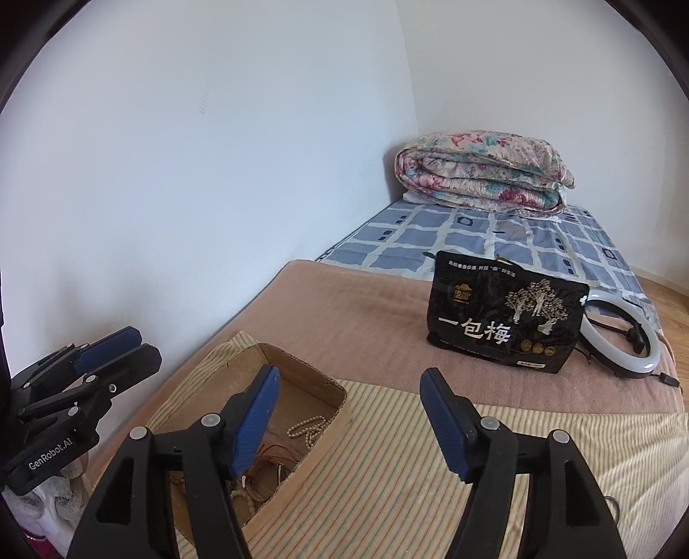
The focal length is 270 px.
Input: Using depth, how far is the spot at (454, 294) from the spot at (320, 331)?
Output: 23.9 cm.
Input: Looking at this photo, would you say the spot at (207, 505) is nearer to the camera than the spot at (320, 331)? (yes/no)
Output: Yes.
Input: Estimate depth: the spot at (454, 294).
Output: 35.8 cm.
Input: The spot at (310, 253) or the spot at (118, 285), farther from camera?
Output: The spot at (310, 253).
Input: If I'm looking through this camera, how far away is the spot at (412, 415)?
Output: 31.4 cm.
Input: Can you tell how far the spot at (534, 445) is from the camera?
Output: 6.4 cm.
